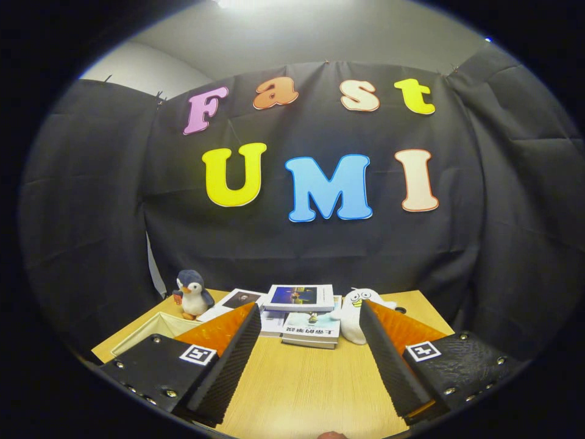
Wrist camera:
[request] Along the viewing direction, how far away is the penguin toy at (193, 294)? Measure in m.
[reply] Depth: 0.620 m.
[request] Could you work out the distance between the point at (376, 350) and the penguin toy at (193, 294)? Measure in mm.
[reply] It comes to 712 mm.
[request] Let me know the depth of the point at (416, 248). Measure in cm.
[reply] The camera is 76.0 cm from the point at (416, 248).
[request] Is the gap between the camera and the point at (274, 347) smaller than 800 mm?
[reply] Yep.
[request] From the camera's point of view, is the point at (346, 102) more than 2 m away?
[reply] Nope.
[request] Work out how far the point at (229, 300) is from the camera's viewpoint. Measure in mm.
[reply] 694 mm, roughly.
